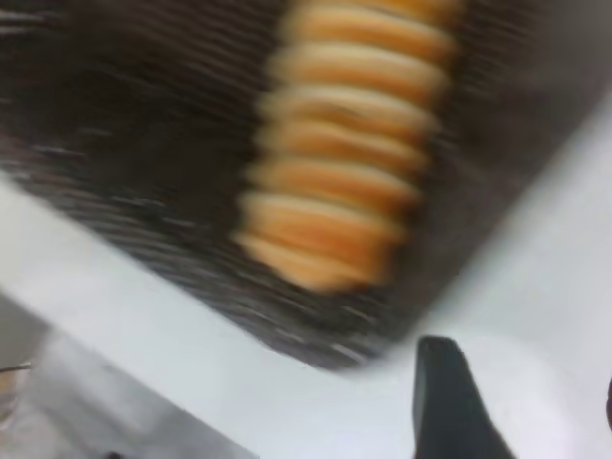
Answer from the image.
Input: Please determine how far apart the spot at pixel 508,239 and the basket near 125,143 are. Answer in a sentence.
Output: The straight-line distance between the spot at pixel 508,239 and the basket near 125,143 is 19 cm.
Input: Can you tell if the spot at pixel 153,330 is closer to the camera than the basket near 125,143?
Output: No
Input: In this image, which is closer: the spot at pixel 305,328 or the spot at pixel 592,418? Answer in a sentence.
Output: The spot at pixel 305,328 and the spot at pixel 592,418 differ in depth, and the closer of them is the spot at pixel 305,328.
Input: hey which is further back, the spot at pixel 324,56 or the spot at pixel 508,239
Answer in a sentence.
Output: Depth comparison of the spot at pixel 324,56 and the spot at pixel 508,239: the farther is the spot at pixel 508,239.
Input: camera to the spot at pixel 314,196 distance pls
Answer in a sentence.
Output: The depth at the spot at pixel 314,196 is 22 cm.
Input: How far is the spot at pixel 404,23 from where the picture was taken? Answer in a sentence.
Output: The distance between the lens and the spot at pixel 404,23 is 23 cm.
